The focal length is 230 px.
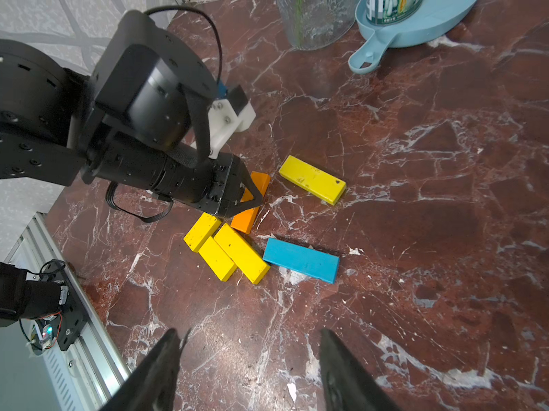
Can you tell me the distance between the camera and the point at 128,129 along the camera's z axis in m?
0.161

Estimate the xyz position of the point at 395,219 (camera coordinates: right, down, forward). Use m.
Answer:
(0.136, 0.015, 0.285)

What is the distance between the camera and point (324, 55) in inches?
15.85

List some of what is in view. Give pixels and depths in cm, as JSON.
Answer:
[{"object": "blue bar", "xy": [301, 260], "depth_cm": 28.8}]

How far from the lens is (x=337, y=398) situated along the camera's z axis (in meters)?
0.081

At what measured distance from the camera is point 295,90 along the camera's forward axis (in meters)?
0.399

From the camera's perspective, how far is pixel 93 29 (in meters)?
0.547

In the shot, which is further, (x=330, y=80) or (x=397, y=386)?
(x=330, y=80)

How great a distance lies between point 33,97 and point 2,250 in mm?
737

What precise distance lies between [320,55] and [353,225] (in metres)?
0.283

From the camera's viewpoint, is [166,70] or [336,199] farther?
[336,199]

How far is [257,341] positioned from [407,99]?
350 mm

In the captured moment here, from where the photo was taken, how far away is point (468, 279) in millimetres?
248

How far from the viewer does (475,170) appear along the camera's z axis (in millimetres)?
277

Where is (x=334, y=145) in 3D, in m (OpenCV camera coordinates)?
(0.081, -0.079, 0.342)

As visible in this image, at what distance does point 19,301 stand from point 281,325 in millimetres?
444

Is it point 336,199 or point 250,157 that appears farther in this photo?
point 250,157

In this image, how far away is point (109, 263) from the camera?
416 millimetres
